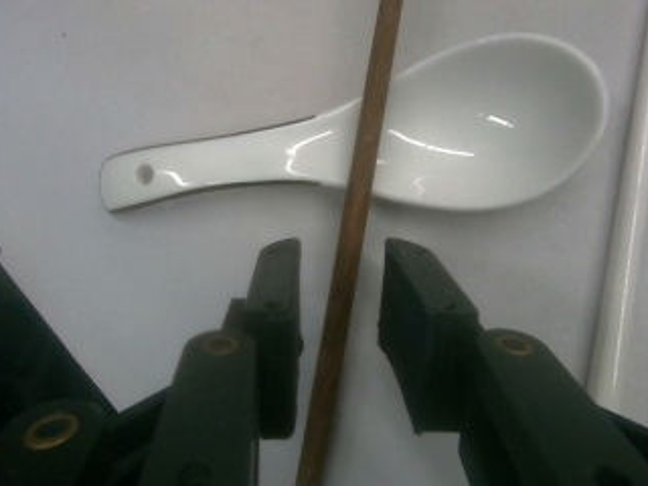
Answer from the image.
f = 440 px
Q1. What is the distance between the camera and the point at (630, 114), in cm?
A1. 12.3 centimetres.

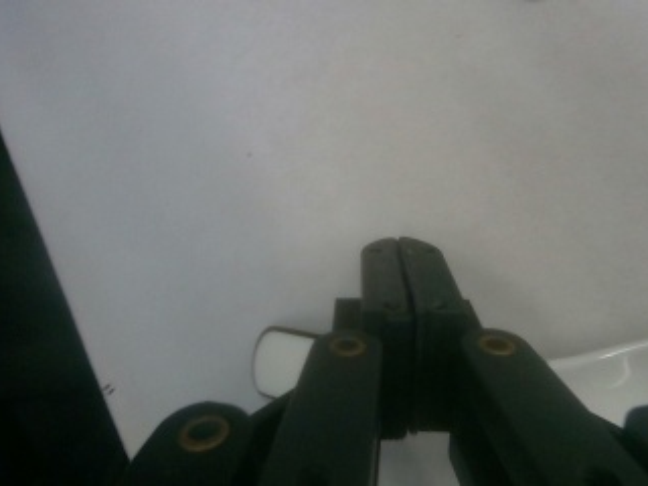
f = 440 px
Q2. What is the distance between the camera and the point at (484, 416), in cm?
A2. 5.9 centimetres.

